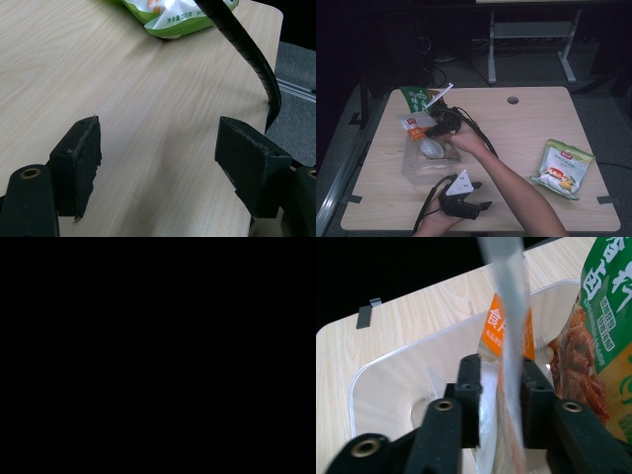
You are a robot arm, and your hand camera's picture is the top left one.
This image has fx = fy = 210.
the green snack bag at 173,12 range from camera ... 23.6 cm
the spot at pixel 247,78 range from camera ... 25.0 cm
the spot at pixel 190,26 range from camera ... 25.8 cm
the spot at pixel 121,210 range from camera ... 14.6 cm
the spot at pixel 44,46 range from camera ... 23.8 cm
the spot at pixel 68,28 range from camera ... 26.4 cm
